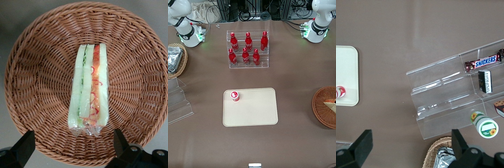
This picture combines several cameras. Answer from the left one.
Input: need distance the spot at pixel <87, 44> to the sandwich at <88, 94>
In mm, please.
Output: My estimate is 109mm.
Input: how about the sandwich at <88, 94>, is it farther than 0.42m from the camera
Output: no
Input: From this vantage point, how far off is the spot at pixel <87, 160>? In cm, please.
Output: Depth: 26.1cm.
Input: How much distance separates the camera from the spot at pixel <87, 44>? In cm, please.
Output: Looks like 24.8cm.
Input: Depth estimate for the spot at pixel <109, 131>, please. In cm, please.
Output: That's 29.3cm.
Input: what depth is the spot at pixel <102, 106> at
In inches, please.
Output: Approximately 6.9in.
